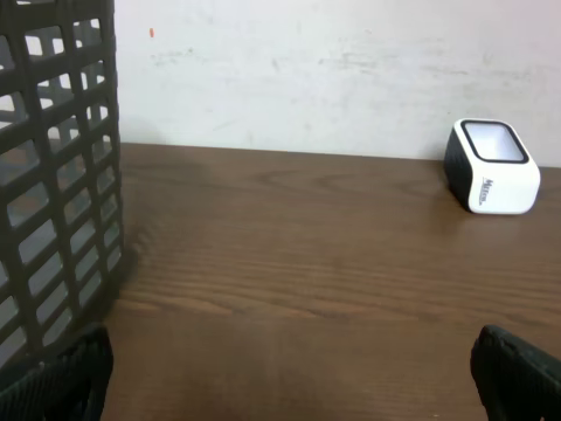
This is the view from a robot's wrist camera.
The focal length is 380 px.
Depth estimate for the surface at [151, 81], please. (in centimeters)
55.8 centimeters

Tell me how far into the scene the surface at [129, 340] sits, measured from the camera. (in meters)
0.297 meters

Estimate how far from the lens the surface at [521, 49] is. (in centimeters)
52.4 centimeters

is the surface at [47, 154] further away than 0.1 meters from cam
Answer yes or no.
yes

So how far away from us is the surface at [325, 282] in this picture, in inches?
14.1 inches

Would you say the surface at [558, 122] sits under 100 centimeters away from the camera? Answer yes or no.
yes

